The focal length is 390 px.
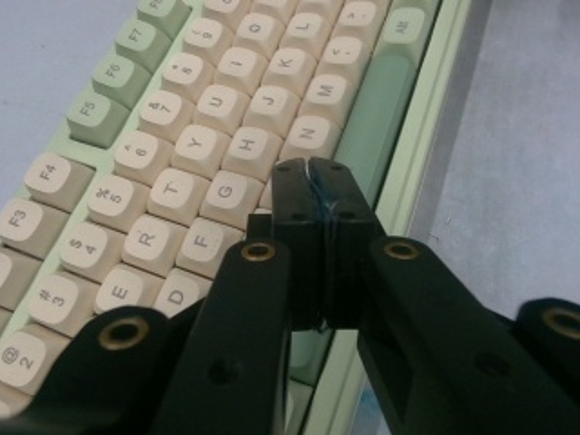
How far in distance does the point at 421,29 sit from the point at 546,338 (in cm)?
12.5

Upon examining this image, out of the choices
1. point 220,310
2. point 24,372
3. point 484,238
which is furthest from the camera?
point 484,238

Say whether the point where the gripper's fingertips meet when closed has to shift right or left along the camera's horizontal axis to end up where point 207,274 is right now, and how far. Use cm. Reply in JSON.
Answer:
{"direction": "left", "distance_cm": 3.0}

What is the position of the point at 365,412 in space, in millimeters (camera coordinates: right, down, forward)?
(24, 62, 124)

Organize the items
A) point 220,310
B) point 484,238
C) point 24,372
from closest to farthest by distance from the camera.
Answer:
point 220,310
point 24,372
point 484,238

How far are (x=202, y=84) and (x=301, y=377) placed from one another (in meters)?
0.111

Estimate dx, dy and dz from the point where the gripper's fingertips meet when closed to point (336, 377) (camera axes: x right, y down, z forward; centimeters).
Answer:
(0.9, 5.0, 0.3)

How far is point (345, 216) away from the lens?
0.087m

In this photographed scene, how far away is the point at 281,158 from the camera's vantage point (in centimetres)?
13.6

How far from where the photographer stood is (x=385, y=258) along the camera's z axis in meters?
0.076

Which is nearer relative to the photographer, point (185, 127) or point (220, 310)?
point (220, 310)

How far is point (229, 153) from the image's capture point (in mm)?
137

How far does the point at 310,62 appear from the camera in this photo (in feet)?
0.494

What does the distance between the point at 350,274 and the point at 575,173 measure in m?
0.110

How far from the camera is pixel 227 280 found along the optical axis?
7.0 cm

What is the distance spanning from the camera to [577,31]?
0.166 meters

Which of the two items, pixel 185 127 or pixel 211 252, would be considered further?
pixel 185 127

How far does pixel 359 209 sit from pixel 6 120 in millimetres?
217

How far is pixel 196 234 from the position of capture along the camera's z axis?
12.7cm

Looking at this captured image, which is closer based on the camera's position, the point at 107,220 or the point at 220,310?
the point at 220,310

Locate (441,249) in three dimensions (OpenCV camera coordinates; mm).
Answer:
(54, 11, 140)

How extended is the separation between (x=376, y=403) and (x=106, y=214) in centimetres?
10.7

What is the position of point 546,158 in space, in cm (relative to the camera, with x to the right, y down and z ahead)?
(9.5, -2.2, 14.6)

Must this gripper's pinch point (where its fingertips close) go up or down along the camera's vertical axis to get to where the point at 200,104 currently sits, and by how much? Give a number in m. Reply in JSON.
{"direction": "up", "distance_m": 0.038}

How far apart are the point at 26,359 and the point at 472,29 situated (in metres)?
0.214

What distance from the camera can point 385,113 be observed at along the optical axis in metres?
0.135

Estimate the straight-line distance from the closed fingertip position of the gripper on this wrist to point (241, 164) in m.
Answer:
0.036
